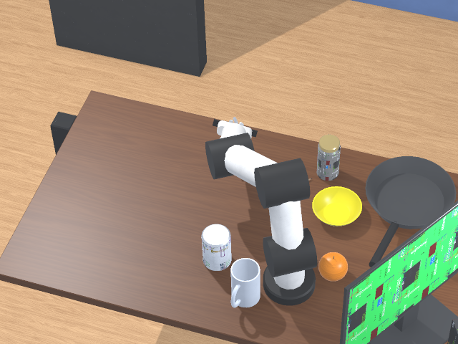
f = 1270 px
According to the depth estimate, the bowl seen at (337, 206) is 3.39 m from the camera.
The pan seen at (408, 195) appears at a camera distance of 3.41 m.
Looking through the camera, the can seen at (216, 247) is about 3.19 m away.
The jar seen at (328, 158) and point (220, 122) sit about 0.31 m from each other.
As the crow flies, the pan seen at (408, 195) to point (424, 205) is 0.05 m.
